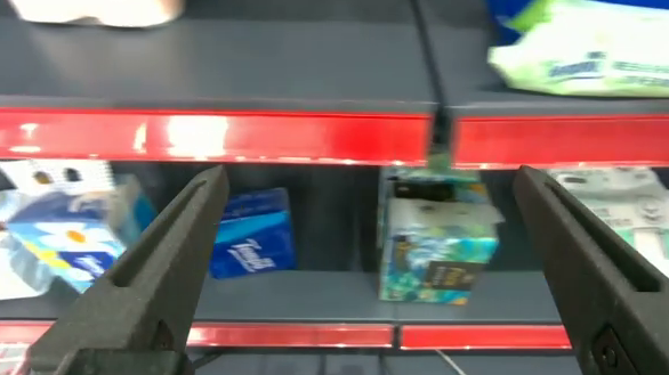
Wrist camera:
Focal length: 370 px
Please report the distance between the lens and the blue carton located at <250, 231>. I need it in mm. -> around 573 mm
How far does the point at <387, 235> lie from the point of view of this shot (mm)? -> around 490 mm
Work out how far the teal box located at <438, 243> is from the camera's viewpoint. I need it in mm. -> around 479 mm
Determine the distance from the teal box located at <438, 243> to the blue carton located at <250, 231>. I need it in mm. -> around 276 mm
The point at <445, 94> and the point at <512, 310>: which is further from the camera? -> the point at <512, 310>
distance camera the point at <483, 276>
I need it in mm. -> around 652 mm
